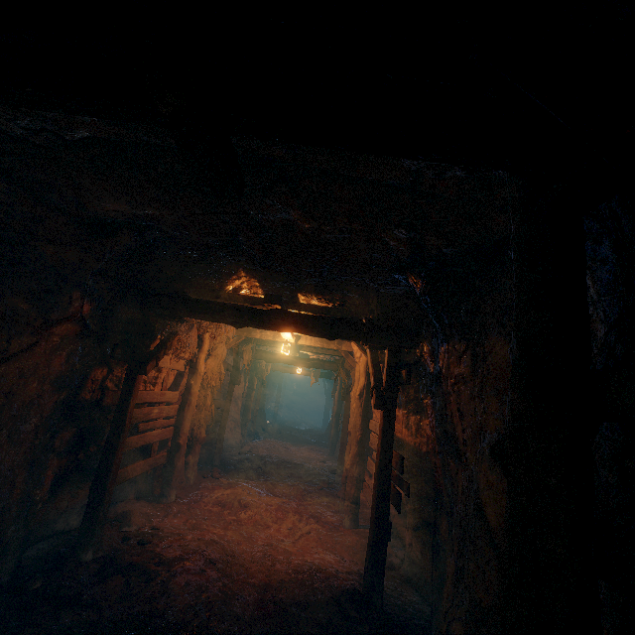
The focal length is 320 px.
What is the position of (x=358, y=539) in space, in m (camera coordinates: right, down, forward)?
(0.82, 4.43, 6.34)

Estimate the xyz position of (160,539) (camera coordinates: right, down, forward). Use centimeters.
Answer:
(-263, 371, 531)

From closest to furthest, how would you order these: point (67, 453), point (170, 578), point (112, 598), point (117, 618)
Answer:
point (117, 618), point (112, 598), point (170, 578), point (67, 453)

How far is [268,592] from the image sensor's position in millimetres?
4434

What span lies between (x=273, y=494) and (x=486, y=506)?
7.11 metres

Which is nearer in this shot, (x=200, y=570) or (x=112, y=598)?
(x=112, y=598)

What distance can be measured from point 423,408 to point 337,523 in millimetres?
4078

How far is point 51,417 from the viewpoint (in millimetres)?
4242

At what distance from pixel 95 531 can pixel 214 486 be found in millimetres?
3857

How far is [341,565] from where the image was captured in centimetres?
537

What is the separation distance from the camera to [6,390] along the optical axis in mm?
3443

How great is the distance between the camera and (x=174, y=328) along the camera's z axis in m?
6.13

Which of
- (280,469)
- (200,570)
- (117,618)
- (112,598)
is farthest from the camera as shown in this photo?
(280,469)

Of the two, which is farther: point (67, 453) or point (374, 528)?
point (67, 453)

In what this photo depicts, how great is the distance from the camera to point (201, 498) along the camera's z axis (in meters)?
7.59

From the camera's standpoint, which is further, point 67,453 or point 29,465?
point 67,453

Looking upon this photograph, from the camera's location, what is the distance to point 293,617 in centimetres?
399

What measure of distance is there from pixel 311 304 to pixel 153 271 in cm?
270

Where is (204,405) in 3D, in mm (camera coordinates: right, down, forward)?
(-3031, 2364, 8547)

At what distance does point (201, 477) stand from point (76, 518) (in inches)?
146

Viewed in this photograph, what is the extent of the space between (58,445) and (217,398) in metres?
5.93

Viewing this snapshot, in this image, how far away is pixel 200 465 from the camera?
34.2ft

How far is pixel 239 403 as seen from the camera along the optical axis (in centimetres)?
1434
